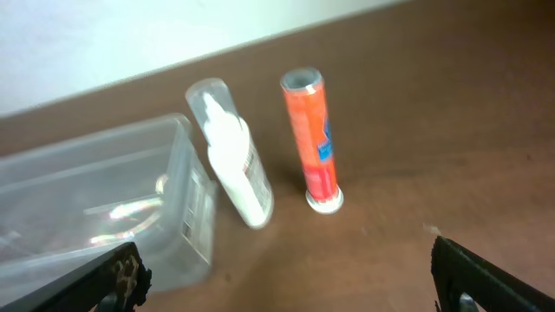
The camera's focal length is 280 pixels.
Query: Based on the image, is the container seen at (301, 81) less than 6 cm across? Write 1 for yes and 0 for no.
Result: 1
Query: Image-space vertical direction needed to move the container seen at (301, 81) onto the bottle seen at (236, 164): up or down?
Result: Down
